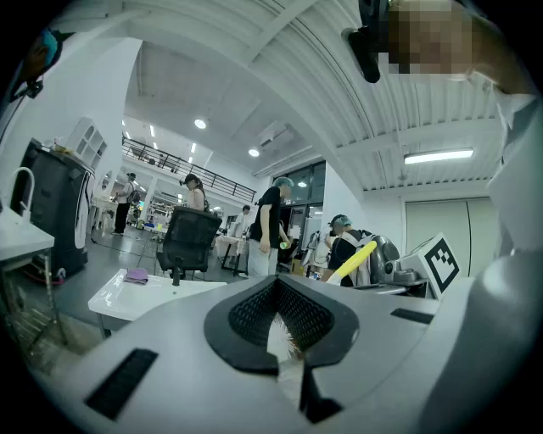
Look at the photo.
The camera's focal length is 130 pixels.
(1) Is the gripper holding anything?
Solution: No, nothing can be clearly seen in the gripper's grasp.
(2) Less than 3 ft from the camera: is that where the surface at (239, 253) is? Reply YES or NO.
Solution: NO.
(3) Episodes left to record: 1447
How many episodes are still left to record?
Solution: There are 1447 episodes left to record.
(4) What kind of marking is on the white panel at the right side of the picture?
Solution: It has a black and white square pattern that looks like a fiducial marker.
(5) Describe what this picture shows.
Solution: A fisheye view over a dark, textured gripper shows a bright, white-walled workspace with several people standing around, a black office chair, tables, and an upper level with a railing.
